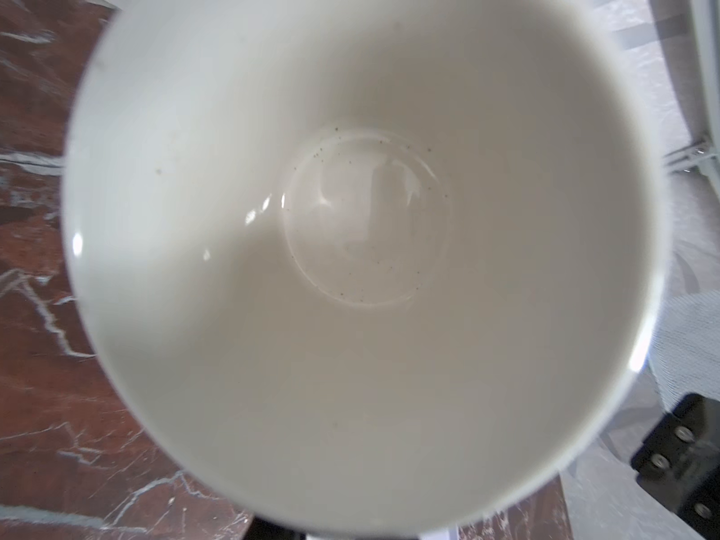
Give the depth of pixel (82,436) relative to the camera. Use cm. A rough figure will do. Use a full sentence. From the viewpoint of this photo, pixel (82,436) is 20 cm away.
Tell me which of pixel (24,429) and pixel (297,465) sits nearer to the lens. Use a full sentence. Out of pixel (24,429) and pixel (297,465), closest to the camera is pixel (297,465).
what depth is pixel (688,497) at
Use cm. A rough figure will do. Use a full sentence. Seen from the camera, pixel (688,497) lies at a depth of 20 cm.
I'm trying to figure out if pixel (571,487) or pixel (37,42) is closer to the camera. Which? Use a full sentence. When pixel (571,487) and pixel (37,42) are compared by distance to the camera, the closer is pixel (37,42).
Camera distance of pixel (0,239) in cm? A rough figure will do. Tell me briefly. The z-distance from the camera to pixel (0,239) is 20 cm.
